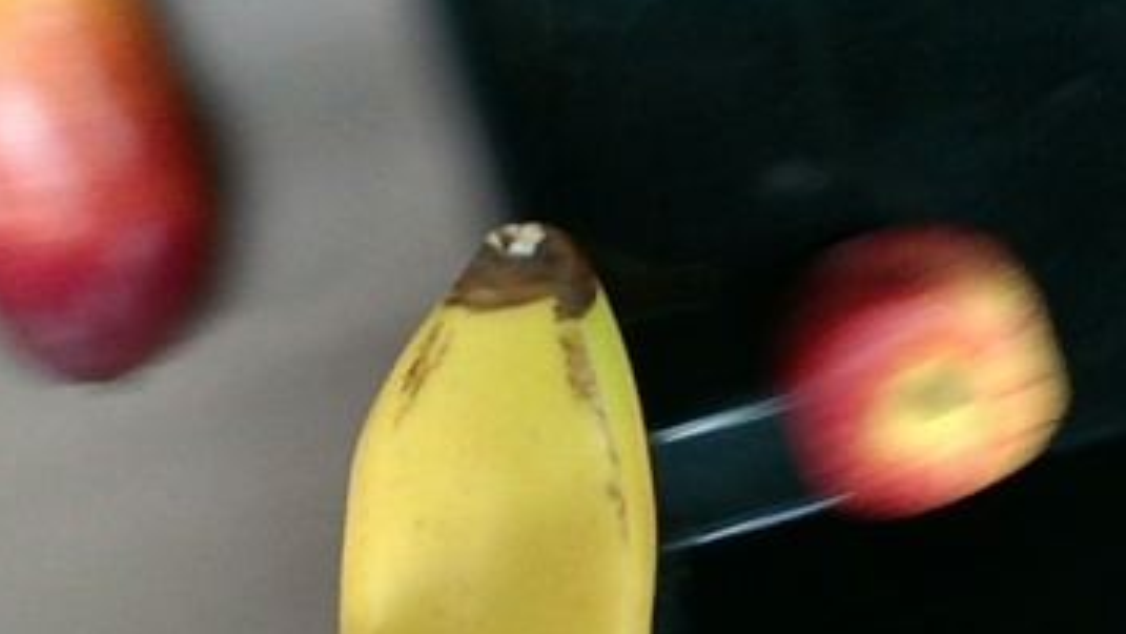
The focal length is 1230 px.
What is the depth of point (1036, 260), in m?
0.361
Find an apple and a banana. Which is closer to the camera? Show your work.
Apple: pixel (919, 364), depth ~ 30.0 cm
Banana: pixel (496, 569), depth ~ 13.0 cm
Compare the depths: 13.0 < 30.0
Answer: banana
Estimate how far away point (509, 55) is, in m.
0.329
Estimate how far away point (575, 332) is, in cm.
13.6
